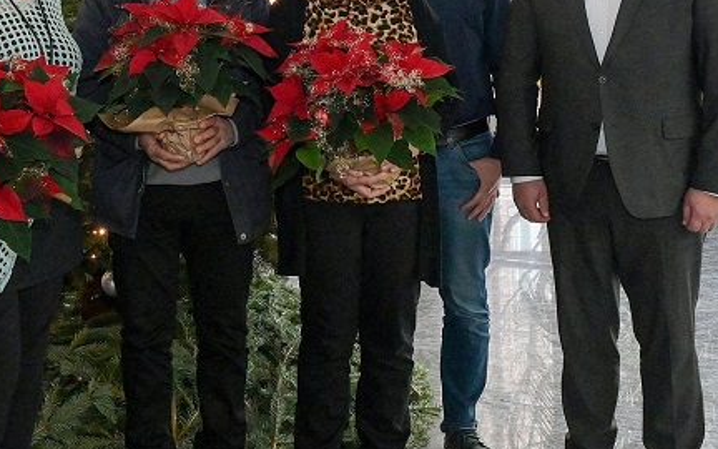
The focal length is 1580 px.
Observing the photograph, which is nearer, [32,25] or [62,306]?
[32,25]

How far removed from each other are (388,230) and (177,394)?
3.44ft

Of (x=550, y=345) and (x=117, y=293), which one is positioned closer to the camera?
(x=117, y=293)

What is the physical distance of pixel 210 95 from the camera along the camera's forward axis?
3.85 meters

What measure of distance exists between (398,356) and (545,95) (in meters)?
0.78

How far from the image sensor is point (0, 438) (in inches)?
148

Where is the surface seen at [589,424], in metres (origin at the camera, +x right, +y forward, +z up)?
(0.60, 4.22, -0.53)

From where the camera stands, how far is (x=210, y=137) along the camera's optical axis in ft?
12.9

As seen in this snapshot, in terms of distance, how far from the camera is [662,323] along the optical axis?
403 centimetres

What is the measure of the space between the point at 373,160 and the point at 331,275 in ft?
1.08

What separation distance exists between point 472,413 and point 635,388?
1050mm

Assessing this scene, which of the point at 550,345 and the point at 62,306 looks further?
the point at 550,345

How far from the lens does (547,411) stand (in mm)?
5265

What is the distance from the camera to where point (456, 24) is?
438cm

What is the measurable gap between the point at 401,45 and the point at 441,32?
1.05ft

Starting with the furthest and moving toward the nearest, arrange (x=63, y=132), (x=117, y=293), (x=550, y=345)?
(x=550, y=345), (x=117, y=293), (x=63, y=132)

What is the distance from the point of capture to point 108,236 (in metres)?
4.63

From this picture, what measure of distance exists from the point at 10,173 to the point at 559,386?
2.71 meters

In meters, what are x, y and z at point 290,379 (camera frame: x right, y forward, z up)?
(-0.21, 4.89, -0.48)

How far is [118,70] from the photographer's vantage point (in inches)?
150

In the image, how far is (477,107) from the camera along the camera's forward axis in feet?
14.5

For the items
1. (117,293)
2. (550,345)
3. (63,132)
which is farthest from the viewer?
(550,345)

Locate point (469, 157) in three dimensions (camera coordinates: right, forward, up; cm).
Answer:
(31, 442, 19)
